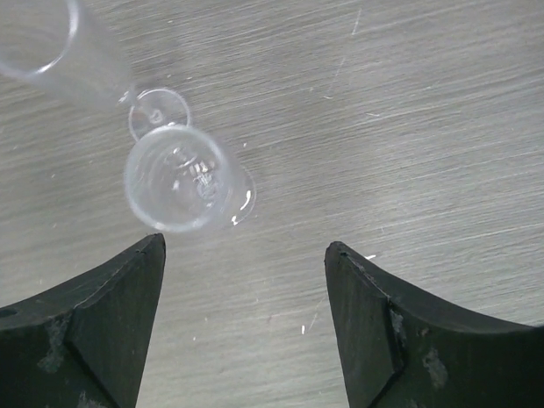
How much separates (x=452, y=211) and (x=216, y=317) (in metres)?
0.26

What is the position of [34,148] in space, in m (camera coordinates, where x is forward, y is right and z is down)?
(0.393, -0.257, -0.060)

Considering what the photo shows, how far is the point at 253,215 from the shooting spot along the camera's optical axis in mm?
384

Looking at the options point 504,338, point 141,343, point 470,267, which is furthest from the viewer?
point 470,267

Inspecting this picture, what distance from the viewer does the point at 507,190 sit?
377 mm

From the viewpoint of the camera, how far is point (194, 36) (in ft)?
1.28

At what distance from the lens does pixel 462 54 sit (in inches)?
15.02

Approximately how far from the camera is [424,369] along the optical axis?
0.07m

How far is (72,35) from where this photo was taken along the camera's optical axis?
7.09 inches

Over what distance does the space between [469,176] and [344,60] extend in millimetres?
168

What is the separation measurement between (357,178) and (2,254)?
385mm

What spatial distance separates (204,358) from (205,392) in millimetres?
35

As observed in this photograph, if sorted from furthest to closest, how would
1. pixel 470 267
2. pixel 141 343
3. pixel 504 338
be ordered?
pixel 470 267, pixel 141 343, pixel 504 338

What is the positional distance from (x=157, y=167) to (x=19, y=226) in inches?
10.82

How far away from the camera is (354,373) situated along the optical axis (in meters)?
0.11

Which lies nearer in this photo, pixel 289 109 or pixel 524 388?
pixel 524 388

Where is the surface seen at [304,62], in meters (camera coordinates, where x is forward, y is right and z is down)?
(0.386, 0.033, -0.143)

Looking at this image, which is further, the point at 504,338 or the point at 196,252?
the point at 196,252

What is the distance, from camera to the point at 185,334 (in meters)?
0.38

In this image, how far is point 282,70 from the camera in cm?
38.7

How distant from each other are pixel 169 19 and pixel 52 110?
159 mm

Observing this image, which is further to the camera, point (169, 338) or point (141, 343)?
point (169, 338)

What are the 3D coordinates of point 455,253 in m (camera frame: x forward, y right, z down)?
(0.377, 0.178, 0.048)
